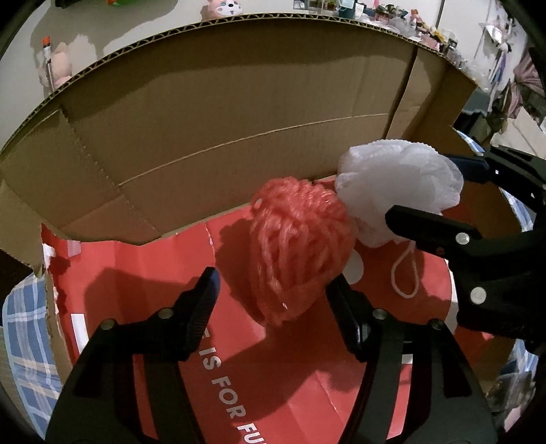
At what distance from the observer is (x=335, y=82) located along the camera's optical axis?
0.333 feet

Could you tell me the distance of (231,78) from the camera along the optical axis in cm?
8.0

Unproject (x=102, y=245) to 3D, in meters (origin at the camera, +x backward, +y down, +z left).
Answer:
(-0.120, 0.021, 0.127)

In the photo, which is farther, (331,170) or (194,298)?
(331,170)

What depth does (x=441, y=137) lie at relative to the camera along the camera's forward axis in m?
0.15

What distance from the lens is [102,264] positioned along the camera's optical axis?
0.372 feet

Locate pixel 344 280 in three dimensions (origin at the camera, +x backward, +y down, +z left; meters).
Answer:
(-0.098, 0.031, -0.036)

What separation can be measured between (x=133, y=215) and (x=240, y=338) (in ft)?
0.36

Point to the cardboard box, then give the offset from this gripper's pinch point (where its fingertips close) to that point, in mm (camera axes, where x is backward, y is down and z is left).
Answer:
[238,112], offset (32, -89, 17)

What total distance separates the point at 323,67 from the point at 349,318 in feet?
0.40

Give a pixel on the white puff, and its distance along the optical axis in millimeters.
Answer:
(398, 191), 102 millimeters

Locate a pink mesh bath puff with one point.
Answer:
(297,246)

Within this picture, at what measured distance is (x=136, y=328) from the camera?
0.07 meters

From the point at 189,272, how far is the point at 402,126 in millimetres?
226

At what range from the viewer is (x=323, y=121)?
0.415 ft

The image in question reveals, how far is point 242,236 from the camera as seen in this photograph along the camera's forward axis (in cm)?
15.9

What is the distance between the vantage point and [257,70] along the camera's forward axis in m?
0.08

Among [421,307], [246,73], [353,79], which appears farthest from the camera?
[421,307]

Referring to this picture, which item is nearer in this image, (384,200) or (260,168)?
(384,200)

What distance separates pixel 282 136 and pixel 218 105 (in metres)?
0.05
